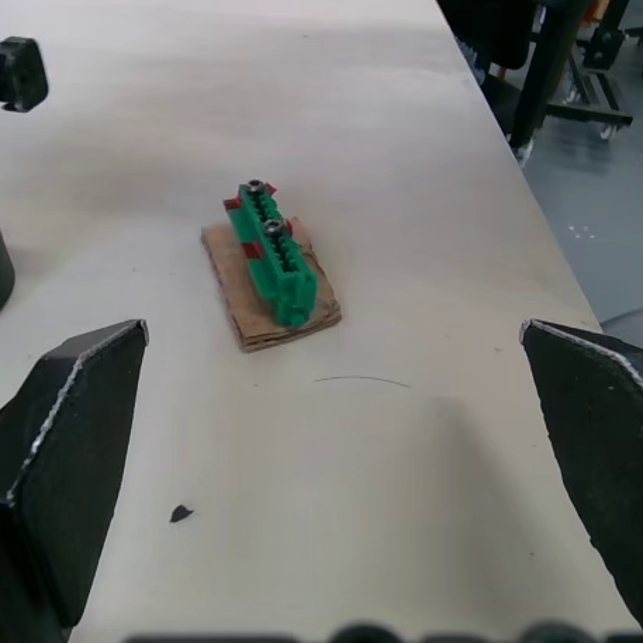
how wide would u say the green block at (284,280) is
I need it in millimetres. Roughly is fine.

It measures about 13 millimetres.

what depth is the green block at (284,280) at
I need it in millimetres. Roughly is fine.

That's 133 millimetres.

